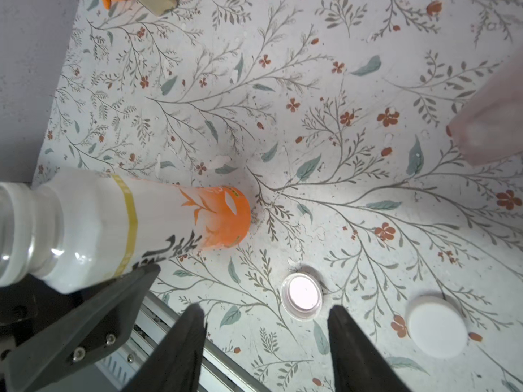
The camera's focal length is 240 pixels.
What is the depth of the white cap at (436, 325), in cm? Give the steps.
True size ≈ 4.0 cm
Edge pixels: (417, 345), (454, 308)
Apparent size = sqrt((454 - 417)^2 + (345 - 308)^2) = 52 px
Distance = focal length * true size / apparent size = 240 * 4.0 / 52 = 18.5 cm
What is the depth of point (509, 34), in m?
0.19
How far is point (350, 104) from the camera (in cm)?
23.3
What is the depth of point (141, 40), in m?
0.36
